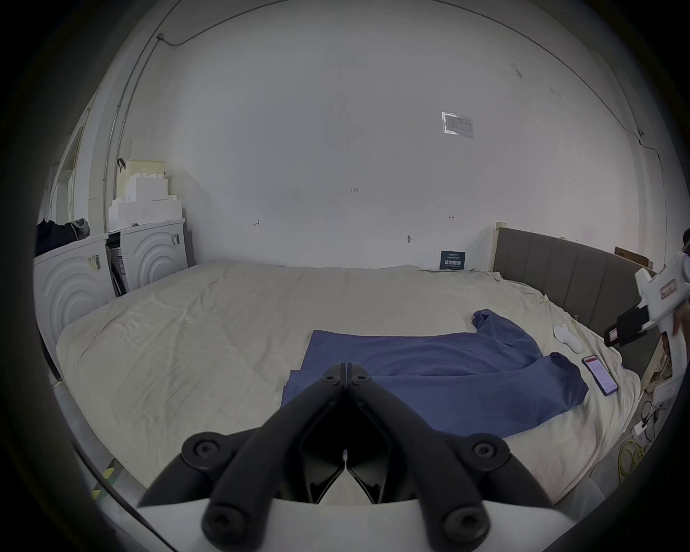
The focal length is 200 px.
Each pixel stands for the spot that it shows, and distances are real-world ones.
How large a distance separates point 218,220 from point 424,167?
4.668ft

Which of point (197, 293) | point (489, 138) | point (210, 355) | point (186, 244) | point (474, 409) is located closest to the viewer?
point (474, 409)

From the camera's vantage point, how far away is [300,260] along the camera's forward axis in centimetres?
127.5

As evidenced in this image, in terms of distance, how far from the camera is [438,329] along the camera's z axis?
526 millimetres

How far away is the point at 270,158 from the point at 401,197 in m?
0.86

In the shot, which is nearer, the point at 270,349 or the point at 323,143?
the point at 270,349

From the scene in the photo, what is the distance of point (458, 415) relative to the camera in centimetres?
26.4

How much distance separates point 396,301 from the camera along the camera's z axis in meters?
0.71

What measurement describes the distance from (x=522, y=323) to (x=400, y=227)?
849 millimetres

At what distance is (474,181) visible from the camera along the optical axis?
3.397ft

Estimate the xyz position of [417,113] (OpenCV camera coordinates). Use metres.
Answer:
(0.443, -1.011, 0.944)

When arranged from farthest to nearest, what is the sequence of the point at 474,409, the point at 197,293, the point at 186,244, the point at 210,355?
the point at 186,244 > the point at 197,293 > the point at 210,355 > the point at 474,409

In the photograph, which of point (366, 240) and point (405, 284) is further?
point (366, 240)

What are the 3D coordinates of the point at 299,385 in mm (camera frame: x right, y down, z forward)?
(-88, 206, 344)

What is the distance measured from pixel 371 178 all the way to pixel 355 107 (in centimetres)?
48.7

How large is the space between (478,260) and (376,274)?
748mm

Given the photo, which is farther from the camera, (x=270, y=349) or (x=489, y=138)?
(x=489, y=138)

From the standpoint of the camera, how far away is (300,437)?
53mm

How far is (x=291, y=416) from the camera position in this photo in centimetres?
6.2

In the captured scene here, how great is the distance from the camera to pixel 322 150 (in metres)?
1.07

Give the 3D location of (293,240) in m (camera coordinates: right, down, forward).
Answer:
(-0.327, -0.225, 1.243)

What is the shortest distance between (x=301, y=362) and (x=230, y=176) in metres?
1.34

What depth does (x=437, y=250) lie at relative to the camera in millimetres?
1187
